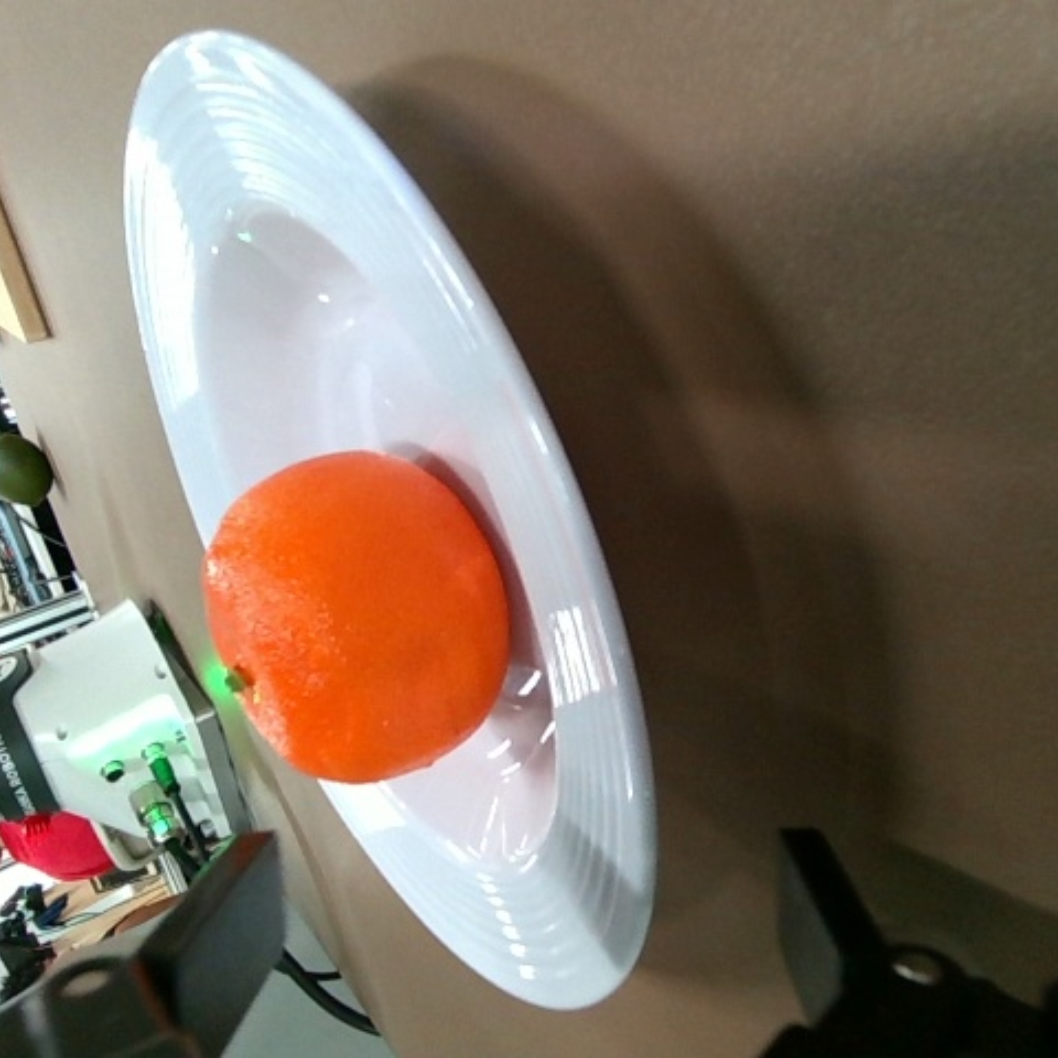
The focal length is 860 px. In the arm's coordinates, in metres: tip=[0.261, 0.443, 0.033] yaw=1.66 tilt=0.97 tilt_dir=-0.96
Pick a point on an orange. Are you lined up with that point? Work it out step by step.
Orange: pixel (353, 585)
Where the gripper would land if lowered vertically: (551, 829)
Gap right in the image ≈ -0.046 m
Gap up in the image ≈ 0.039 m
Image right, in the arm's axes = (cos(yaw), sin(yaw)) = (cos(1.66), sin(1.66)) = (-0.089, 0.996)
Image up, in the arm's axes = (-sin(yaw), cos(yaw)) = (-0.996, -0.089)
Move = gap right × image right + gap up × image up = -0.046 × (-0.089, 0.996) + 0.039 × (-0.996, -0.089) = (-0.035, -0.049) m
Goal = tip + move = (0.261, 0.443) + (-0.035, -0.049) = (0.226, 0.394) m
Distance to move = √((-0.035)² + (-0.049)²) = 0.060 m
Lined up (within 0.02 m)? 0.060 ≥ 0.02, so no
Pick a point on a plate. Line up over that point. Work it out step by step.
Plate: pixel (314, 314)
Where the gripper would land if lowered vertically: (551, 829)
Gap right in the image ≈ -0.109 m
Gap up in the image ≈ 0.075 m
Image right, in the arm's axes = (cos(yaw), sin(yaw)) = (cos(1.66), sin(1.66)) = (-0.089, 0.996)
Image up, in the arm's axes = (-sin(yaw), cos(yaw)) = (-0.996, -0.089)
Move = gap right × image right + gap up × image up = -0.109 × (-0.089, 0.996) + 0.075 × (-0.996, -0.089) = (-0.065, -0.115) m
Goal = tip + move = (0.261, 0.443) + (-0.065, -0.115) = (0.196, 0.328) m
Distance to move = √((-0.065)² + (-0.115)²) = 0.132 m
Lined up to begin with (within 0.02 m)? 0.132 ≥ 0.02, so no
